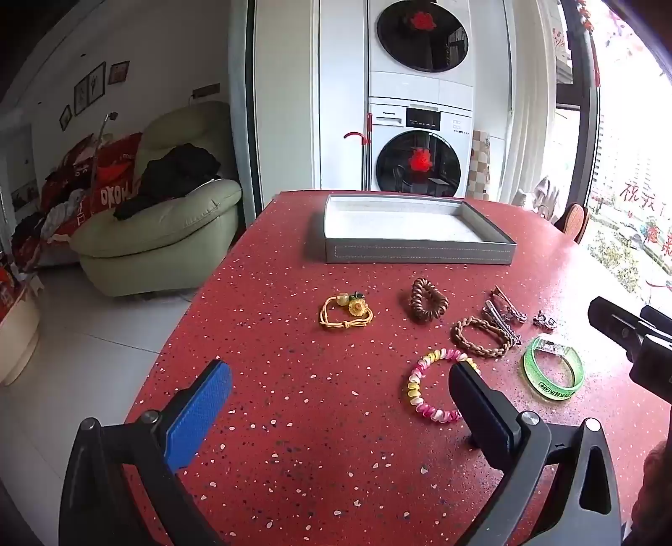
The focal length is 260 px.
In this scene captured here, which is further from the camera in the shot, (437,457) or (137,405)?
(137,405)

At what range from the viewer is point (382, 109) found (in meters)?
1.12

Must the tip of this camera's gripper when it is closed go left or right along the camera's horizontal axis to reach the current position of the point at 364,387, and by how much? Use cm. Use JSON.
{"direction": "right", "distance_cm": 2.1}

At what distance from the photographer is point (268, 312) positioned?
270mm

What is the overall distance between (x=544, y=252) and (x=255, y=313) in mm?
522

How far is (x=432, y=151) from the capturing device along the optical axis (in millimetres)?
1234

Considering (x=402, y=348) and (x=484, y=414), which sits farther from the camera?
(x=402, y=348)

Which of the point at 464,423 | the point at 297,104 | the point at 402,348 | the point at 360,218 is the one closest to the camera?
the point at 464,423

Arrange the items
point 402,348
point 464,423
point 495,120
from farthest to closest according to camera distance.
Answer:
point 495,120
point 402,348
point 464,423

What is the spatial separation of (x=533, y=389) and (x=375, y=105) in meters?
1.41

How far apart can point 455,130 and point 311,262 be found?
1343 mm

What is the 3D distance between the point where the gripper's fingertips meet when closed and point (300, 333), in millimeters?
119

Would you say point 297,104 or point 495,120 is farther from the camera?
point 495,120

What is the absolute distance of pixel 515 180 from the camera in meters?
1.11

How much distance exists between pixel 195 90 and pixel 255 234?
2.03 m

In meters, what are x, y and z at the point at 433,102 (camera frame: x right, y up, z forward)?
(0.505, 0.992, 1.062)

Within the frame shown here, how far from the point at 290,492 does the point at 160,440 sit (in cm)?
11.2

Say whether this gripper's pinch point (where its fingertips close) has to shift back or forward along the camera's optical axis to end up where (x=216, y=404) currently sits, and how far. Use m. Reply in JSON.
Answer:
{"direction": "back", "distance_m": 0.041}

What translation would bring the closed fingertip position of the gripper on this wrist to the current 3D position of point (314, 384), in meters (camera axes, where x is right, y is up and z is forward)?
(-0.019, -0.043, 0.065)

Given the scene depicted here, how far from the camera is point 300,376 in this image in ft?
0.67

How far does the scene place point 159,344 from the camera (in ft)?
2.94

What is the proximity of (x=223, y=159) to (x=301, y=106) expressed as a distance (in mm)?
623

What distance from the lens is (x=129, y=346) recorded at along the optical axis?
858 mm

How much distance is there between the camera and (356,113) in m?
1.17

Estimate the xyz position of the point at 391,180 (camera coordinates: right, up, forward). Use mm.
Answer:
(297, 604, 1356)

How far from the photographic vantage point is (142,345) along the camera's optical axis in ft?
2.87

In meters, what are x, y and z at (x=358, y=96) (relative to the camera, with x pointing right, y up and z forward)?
(0.102, 1.021, 1.110)
